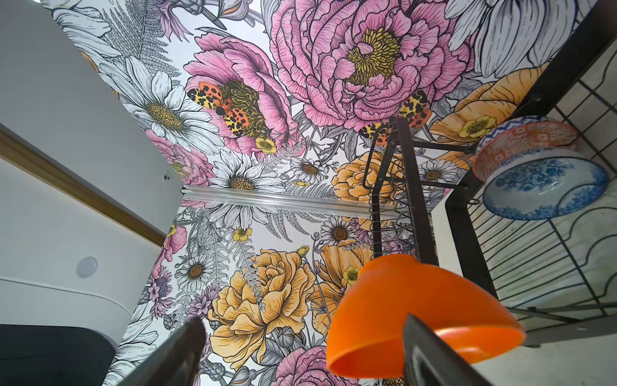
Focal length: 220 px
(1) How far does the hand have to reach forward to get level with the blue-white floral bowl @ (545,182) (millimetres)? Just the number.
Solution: 249
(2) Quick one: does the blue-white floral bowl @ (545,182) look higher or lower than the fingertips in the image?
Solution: higher
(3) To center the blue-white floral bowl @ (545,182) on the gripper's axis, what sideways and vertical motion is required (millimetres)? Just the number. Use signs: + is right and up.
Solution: 369, -35
